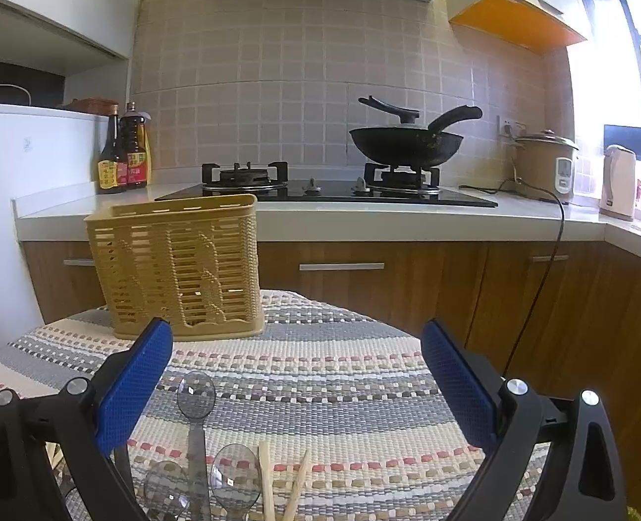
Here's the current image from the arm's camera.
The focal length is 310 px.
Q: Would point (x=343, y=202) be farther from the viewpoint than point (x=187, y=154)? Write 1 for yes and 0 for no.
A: 0
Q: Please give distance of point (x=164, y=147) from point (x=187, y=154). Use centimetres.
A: 10.0cm
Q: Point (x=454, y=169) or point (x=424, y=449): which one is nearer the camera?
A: point (x=424, y=449)
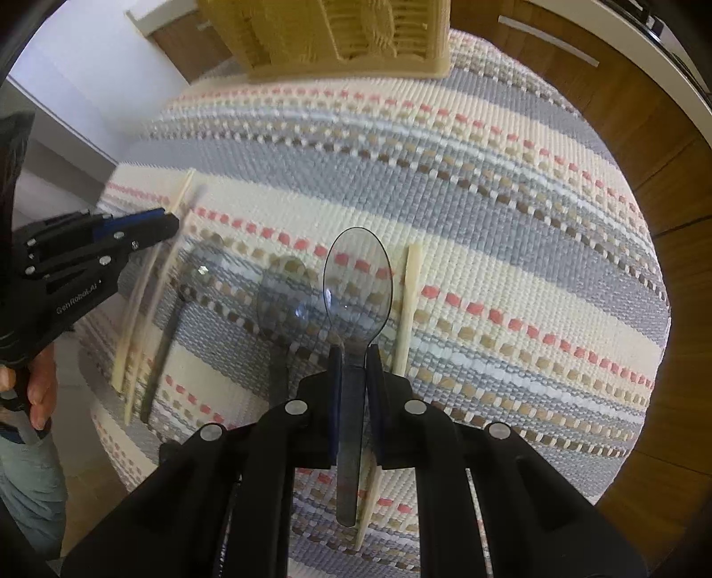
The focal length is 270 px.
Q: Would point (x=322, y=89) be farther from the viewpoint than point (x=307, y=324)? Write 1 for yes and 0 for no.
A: 1
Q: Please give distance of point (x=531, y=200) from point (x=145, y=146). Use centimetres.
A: 37.4cm
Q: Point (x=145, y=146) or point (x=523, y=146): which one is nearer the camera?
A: point (x=523, y=146)
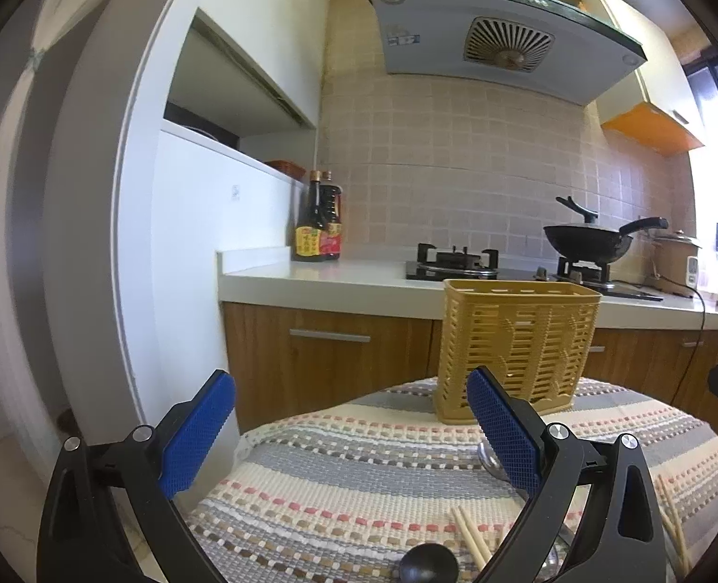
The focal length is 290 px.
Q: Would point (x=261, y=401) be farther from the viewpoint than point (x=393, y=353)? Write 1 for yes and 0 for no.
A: 1
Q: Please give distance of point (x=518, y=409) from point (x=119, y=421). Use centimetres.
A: 51.0cm
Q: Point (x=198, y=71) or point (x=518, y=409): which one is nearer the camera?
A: point (x=518, y=409)
